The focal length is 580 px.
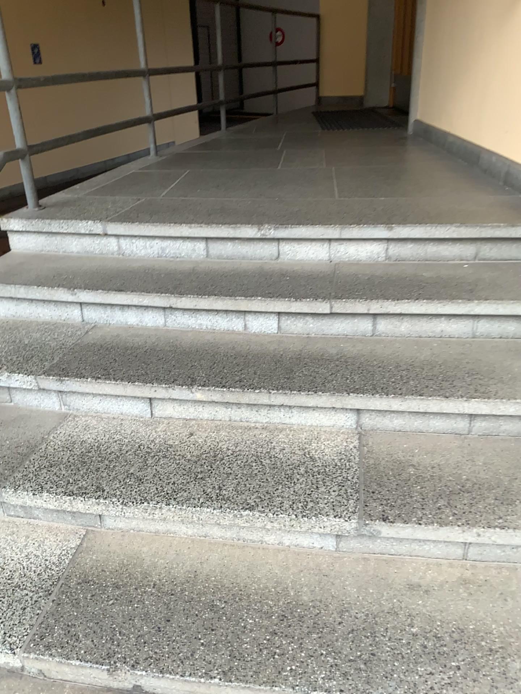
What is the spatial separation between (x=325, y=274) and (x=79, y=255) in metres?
0.98

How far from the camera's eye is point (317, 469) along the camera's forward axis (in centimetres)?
150

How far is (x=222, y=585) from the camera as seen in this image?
1.34 m

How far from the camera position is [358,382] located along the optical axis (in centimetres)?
161

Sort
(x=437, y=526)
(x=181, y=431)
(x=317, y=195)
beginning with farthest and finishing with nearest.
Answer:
1. (x=317, y=195)
2. (x=181, y=431)
3. (x=437, y=526)

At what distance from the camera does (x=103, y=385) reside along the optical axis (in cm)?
169

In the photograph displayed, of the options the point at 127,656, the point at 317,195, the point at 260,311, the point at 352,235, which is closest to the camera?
the point at 127,656

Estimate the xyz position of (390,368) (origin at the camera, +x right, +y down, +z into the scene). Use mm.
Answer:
(381, 85, 1670)

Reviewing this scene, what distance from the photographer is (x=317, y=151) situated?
142 inches

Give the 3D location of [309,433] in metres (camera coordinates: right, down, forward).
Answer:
(0.14, 0.27, 1.62)

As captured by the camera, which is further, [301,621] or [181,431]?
[181,431]

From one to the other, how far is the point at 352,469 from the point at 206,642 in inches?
21.4

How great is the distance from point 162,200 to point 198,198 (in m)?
0.16

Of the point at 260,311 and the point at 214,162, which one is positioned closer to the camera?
the point at 260,311

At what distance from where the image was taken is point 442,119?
129 inches

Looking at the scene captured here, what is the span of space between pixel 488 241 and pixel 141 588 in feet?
5.10

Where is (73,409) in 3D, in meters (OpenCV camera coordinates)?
(-0.57, 0.21, 1.76)

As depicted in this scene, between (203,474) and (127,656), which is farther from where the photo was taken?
(203,474)

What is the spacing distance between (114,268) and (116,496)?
94cm

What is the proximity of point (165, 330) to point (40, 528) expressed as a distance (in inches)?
28.1

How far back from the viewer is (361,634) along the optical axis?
4.01ft

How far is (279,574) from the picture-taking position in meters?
1.36

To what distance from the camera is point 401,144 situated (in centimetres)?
386
